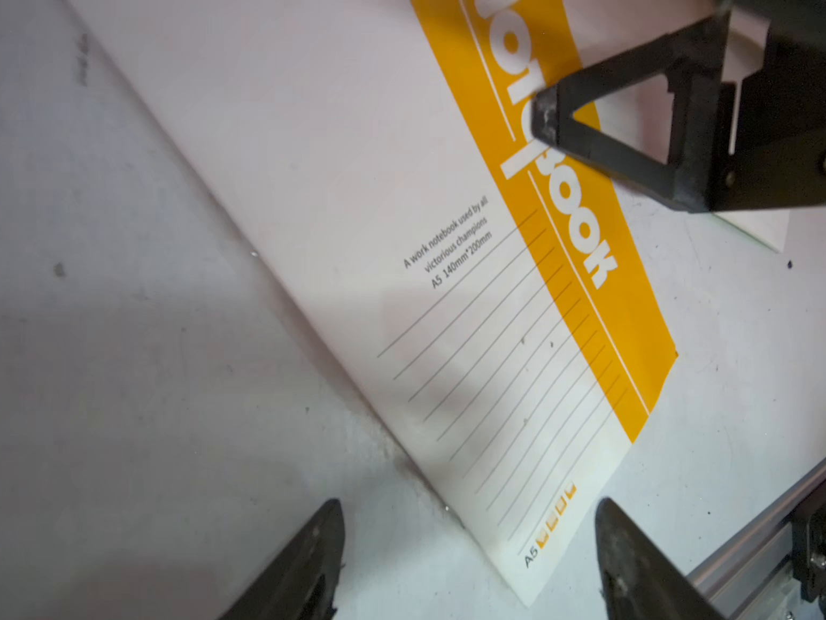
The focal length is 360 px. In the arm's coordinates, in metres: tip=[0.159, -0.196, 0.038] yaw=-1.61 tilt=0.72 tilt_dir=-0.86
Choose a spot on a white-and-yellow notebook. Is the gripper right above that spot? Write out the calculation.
White-and-yellow notebook: pixel (479, 312)
Going straight down, the gripper lands at: (420, 478)
Gap right in the picture ≈ 0.023 m
Gap up in the picture ≈ 0.052 m
Picture right, in the arm's axes = (cos(yaw), sin(yaw)) = (cos(-1.61), sin(-1.61)) = (-0.039, -0.999)
Picture up, in the arm's axes = (-sin(yaw), cos(yaw)) = (0.999, -0.039)
Move = gap right · picture right + gap up · picture up = 0.023 · (-0.039, -0.999) + 0.052 · (0.999, -0.039) = (0.051, -0.025) m
New position = tip + move = (0.159, -0.196) + (0.051, -0.025) = (0.210, -0.221) m
Distance to move = √(0.051² + (-0.025)²) = 0.057 m
Lined up (within 0.02 m)? 0.057 ≥ 0.02, so no
